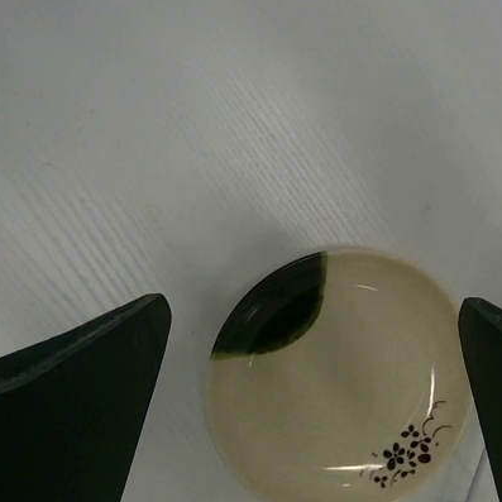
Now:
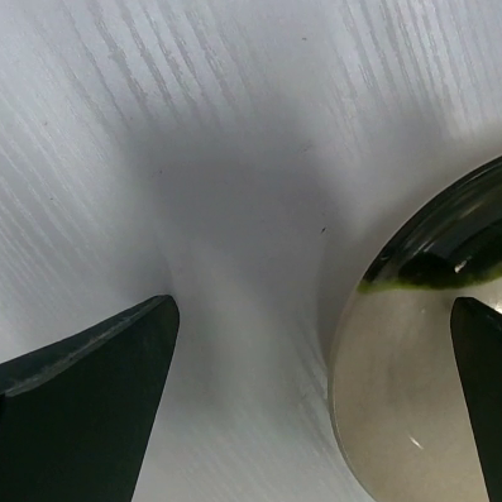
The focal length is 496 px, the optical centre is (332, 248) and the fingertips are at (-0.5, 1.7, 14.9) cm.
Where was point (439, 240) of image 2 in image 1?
[249, 325]
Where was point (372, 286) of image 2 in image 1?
[218, 356]
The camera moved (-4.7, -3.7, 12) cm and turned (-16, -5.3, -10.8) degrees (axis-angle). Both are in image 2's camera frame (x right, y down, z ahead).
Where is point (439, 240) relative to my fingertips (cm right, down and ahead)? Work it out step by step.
In image 1: (249, 325)
Lens distortion: small
Without the rotation = (249, 325) rotated by (16, 5.3, 10.8) degrees = (296, 174)
Disparity in x = 296 − 439 = -143 px
Pixels from centre = 296 − 332 = -36 px
Depth = (focal length × move right − pixels from centre × move ahead) / disparity = (496 × (-4.7) − (-36) × 12) / (-143) = (-2331.2 − (-432)) / (-143) = -1899.2 / (-143) = 13.3 cm
Right of the camera = (x − centre x) × depth / focal length = (439 − 332) × 13.3 / 496 = 2.9 cm
Down from the camera = (y − centre y) × depth / focal length = (240 − 248) × 13.3 / 496 = -0.2 cm
Offset = (right, down, depth) − fingertips = (2.9, -0.2, 13.3) − (-0.5, 1.7, 14.9) = (3.4, -1.9, -1.6) cm
Would the fingertips close on that exact spot? no
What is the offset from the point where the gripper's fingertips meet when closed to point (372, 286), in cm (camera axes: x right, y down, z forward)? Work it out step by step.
In image 1: (218, 356)
Lens distortion: small
Without the rotation = (218, 356) rotated by (16, 5.3, 10.8) degrees = (262, 198)
Disparity in x = 262 − 372 = -110 px
Pixels from centre = 262 − 332 = -70 px
Depth = (focal length × move right − pixels from centre × move ahead) / disparity = (496 × (-4.7) − (-70) × 12) / (-110) = (-2331.2 − (-840)) / (-110) = -1491.2 / (-110) = 13.6 cm
Right of the camera = (x − centre x) × depth / focal length = (372 − 332) × 13.6 / 496 = 1.1 cm
Down from the camera = (y − centre y) × depth / focal length = (286 − 248) × 13.6 / 496 = 1.0 cm
Offset = (right, down, depth) − fingertips = (1.1, 1.0, 13.6) − (-0.5, 1.7, 14.9) = (1.6, -0.7, -1.3) cm
Would the fingertips close on that exact spot? maybe
